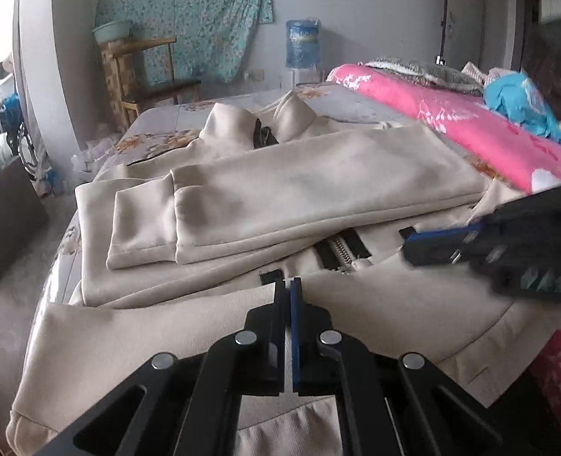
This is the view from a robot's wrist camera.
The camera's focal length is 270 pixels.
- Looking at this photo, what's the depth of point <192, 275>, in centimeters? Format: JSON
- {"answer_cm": 18.0}
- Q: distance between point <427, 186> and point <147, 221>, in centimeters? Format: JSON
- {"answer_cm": 27.3}
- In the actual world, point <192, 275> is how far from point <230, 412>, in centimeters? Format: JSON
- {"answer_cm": 13.8}
